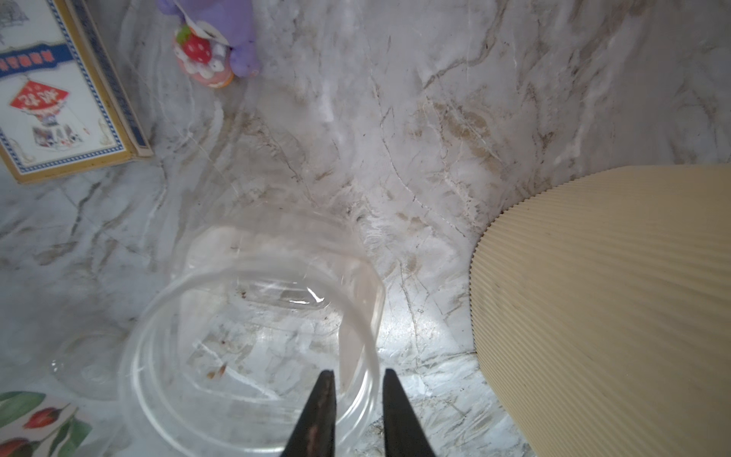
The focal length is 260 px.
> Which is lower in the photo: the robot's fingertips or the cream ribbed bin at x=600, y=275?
The robot's fingertips.
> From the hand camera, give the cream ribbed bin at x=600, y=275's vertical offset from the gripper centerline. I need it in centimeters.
1.8 cm up.
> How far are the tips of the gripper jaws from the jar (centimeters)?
~11.7 cm.
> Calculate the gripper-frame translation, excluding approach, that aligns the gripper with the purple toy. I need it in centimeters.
6.0 cm to the left, then 11.6 cm up.
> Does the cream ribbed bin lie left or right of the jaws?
Right.
